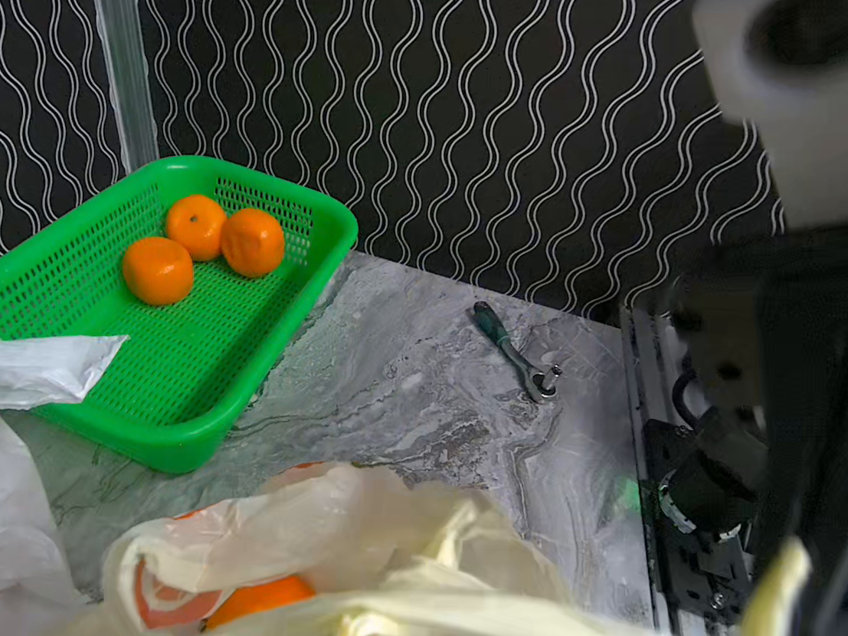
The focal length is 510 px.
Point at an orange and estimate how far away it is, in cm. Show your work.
Pixel: (158, 263)
Edge pixels: (122, 271), (193, 271)
Apparent size = 193 - 122 = 71 px
Physical size ≈ 7.5 cm
Depth = focal length · physical size / apparent size = 510 · 7.5 / 71 = 53.9 cm
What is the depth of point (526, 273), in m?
0.73
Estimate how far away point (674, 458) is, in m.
0.53
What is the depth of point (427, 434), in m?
0.53
